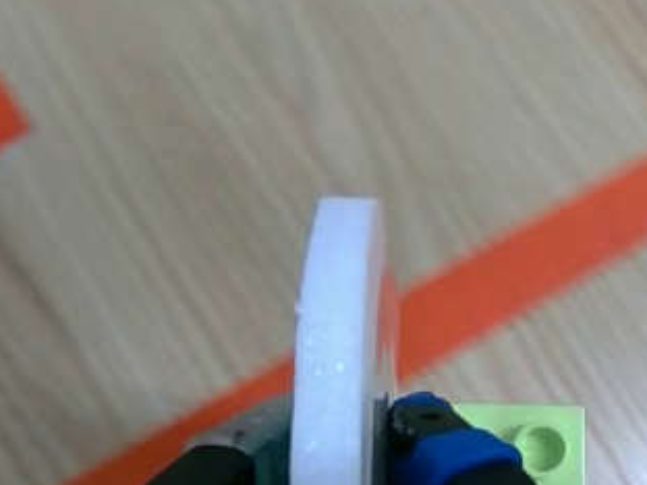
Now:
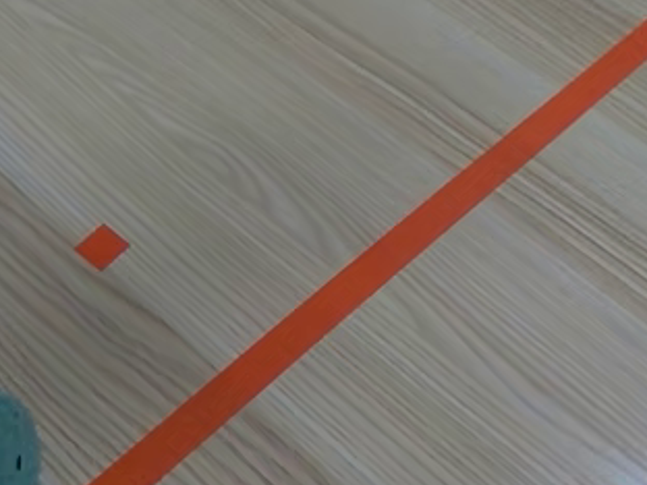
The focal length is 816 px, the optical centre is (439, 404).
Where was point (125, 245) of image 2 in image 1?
[22, 127]
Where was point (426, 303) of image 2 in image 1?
[545, 392]
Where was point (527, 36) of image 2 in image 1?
out of view
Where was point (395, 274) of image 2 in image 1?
[503, 316]
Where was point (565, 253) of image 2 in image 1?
out of view
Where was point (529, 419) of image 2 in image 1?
out of view
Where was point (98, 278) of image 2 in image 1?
out of view
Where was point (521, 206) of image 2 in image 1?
out of view
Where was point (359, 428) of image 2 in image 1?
out of view
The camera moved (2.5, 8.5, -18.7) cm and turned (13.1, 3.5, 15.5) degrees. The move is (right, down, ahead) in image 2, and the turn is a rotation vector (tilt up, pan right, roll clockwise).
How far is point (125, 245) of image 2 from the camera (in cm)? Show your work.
In image 1: (22, 127)
Lens distortion: small
Corrected for the turn = (22, 127) rotated by (-13.1, -3.5, -15.5) degrees = (-62, 441)
Parallax in y = 441 − 245 = 196 px
Pixels from centre = 441 − 404 = 37 px
Depth = (focal length × move down − pixels from centre × move ahead) ÷ parallax = (816 × 8.5 − 37 × (-18.7)) ÷ 196 = (6936 − (-691.9)) ÷ 196 = 7627.9 ÷ 196 = 38.9 cm
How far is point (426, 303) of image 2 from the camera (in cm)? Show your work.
In image 1: (545, 392)
Lens distortion: small
Corrected for the turn = (545, 392) rotated by (-13.1, -3.5, -15.5) degrees = (515, 557)
Parallax in y = 557 − 303 = 254 px
Pixels from centre = 557 − 404 = 153 px
Depth = (focal length × move down − pixels from centre × move ahead) ÷ parallax = (816 × 8.5 − 153 × (-18.7)) ÷ 254 = (6936 − (-2861.1)) ÷ 254 = 9797.1 ÷ 254 = 38.6 cm
